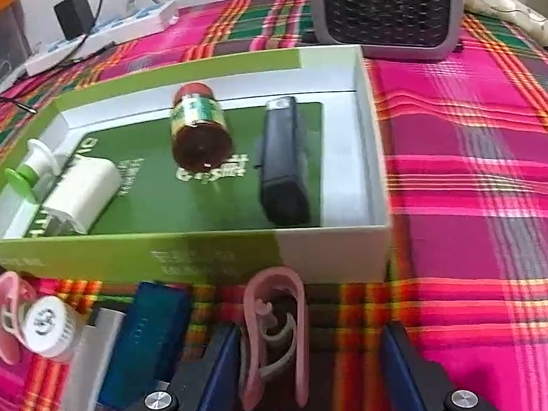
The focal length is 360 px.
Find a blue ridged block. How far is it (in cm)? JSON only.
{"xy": [146, 345], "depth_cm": 11.8}
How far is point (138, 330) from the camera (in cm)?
12.2
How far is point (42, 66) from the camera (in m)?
0.38
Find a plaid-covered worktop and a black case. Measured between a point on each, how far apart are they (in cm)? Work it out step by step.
Plaid-covered worktop: at (513, 211), depth ≈ 15.4 cm
Black case: at (281, 160), depth ≈ 14.7 cm
Gap across the image ≈ 11.3 cm
Depth gap = 15.4 − 14.7 = 0.7 cm
Straight-line distance = √(gap across the image² + depth gap²) = √(11.3² + 0.7²) = 11.3 cm
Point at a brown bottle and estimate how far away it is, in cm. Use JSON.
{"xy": [197, 128], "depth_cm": 16.6}
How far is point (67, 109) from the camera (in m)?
0.23
